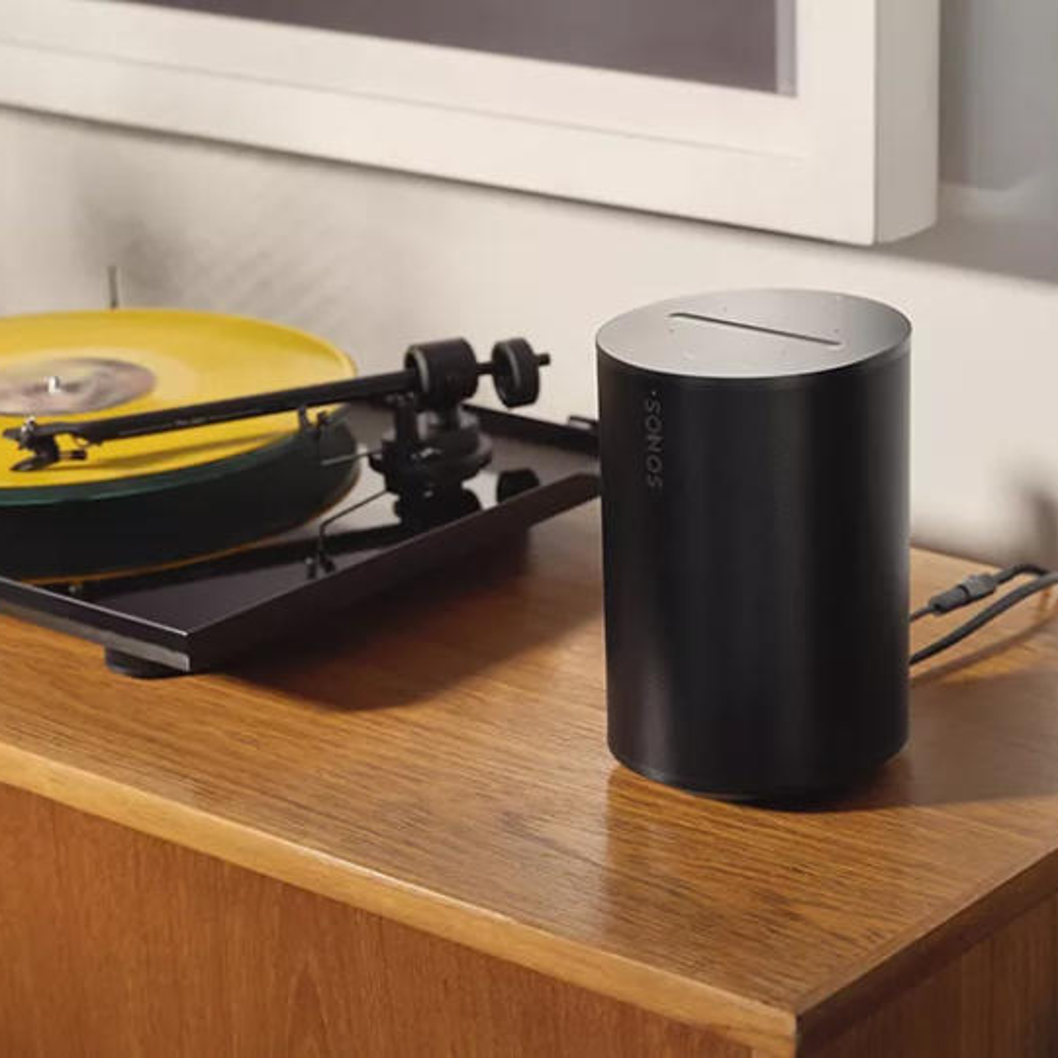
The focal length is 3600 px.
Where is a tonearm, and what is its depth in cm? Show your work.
Location: (400, 390)
Edge pixels: (8, 437), (537, 394)
Size in pixels = sqrt((537 - 8)^2 + (437 - 394)^2) = 531 px
Real size: about 25.5 cm
Depth = focal length * real size / size in pixels = 3600 * 25.5 / 531 = 172.9 cm
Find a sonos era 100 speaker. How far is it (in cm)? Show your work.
Location: (757, 537)
Edge pixels: (757, 290), (757, 796)
Size in pixels = 796 - 290 = 506 px
Real size: about 20.3 cm
Depth = focal length * real size / size in pixels = 3600 * 20.3 / 506 = 144.4 cm
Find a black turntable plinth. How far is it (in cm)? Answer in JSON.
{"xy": [144, 547], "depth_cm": 167.9}
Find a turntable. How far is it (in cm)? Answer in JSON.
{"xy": [136, 473], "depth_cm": 167.3}
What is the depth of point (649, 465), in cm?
144.0
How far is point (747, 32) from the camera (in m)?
1.715
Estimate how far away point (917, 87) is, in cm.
166.6
